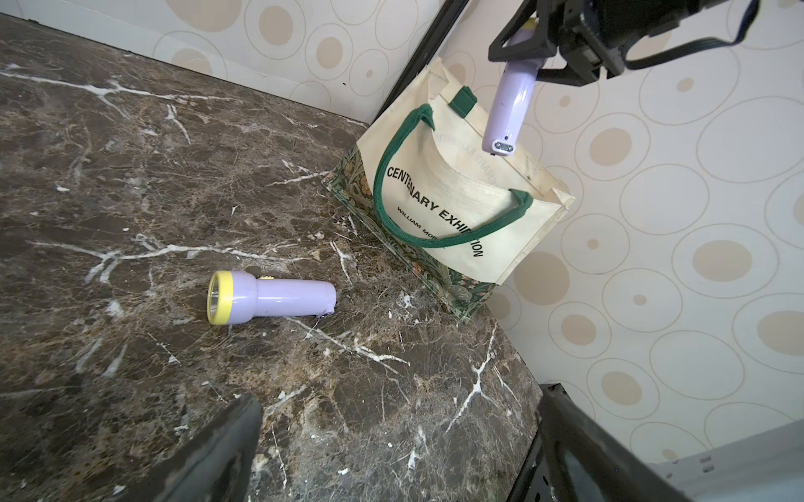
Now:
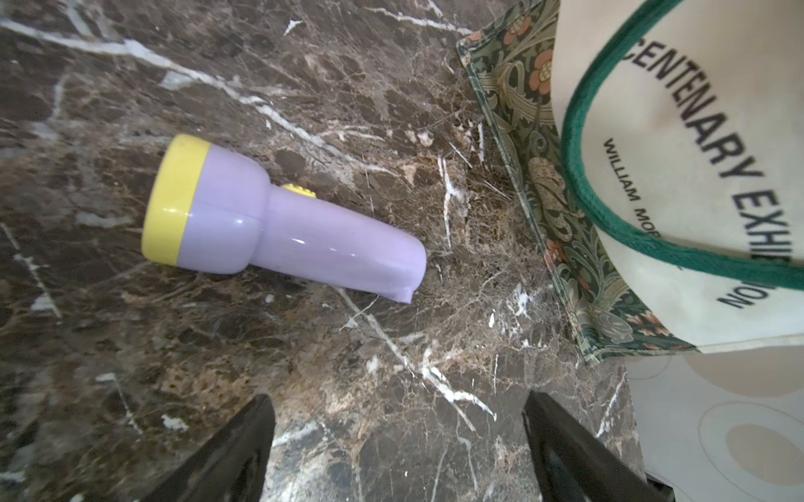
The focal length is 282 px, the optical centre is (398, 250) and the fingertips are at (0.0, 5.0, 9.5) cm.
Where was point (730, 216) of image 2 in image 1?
[444, 221]
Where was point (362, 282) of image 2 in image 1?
[306, 309]
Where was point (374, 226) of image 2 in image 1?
[304, 282]
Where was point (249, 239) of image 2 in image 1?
[252, 304]
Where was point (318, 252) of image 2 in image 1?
[282, 301]
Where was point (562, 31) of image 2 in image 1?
[365, 168]
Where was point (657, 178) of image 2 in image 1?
[419, 216]
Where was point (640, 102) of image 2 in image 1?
[400, 190]
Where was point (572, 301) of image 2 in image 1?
[440, 290]
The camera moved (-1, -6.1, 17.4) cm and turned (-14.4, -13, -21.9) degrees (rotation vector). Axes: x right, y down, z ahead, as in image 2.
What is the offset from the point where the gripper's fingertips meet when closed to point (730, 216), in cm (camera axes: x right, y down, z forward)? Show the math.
Same point in image 1: (444, 221)
Lens distortion: small
Corrected for the turn = (444, 221) rotated by (14.4, 13, 21.9) degrees = (540, 178)
Parallax in x = 540 - 730 = -190 px
Pixels from centre = 540 - 398 = 142 px
Depth = (focal length * move right - pixels from centre * move ahead) / parallax = (282 * (-1) - 142 * 17.4) / (-190) = (-282 - 2470.8) / (-190) = -2752.8 / (-190) = 14.5 cm
Right of the camera = (x - centre x) * depth / focal length = (730 - 398) * 14.5 / 282 = 17.1 cm
Down from the camera = (y - centre y) * depth / focal length = (216 - 250) * 14.5 / 282 = -1.7 cm
From the fingertips = (right, down, depth) - fingertips = (17.1, -1.7, 14.5) - (0.0, 5.0, 9.5) = (17.1, -6.7, 5.0) cm
Is that point where the fingertips would close? no
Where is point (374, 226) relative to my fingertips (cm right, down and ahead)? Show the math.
Same point in image 1: (304, 282)
Lens distortion: small, but non-square pixels can throw off triangulation
Depth by eye ≈ 14.3 cm
Right of the camera = (x - centre x) * depth / focal length = (374 - 398) * 14.3 / 282 = -1.2 cm
Down from the camera = (y - centre y) * depth / focal length = (226 - 250) * 14.3 / 282 = -1.2 cm
From the fingertips = (right, down, depth) - fingertips = (-1.2, -1.2, 14.3) - (0.0, 5.0, 9.5) = (-1.2, -6.2, 4.8) cm
Is that point where the fingertips would close? no
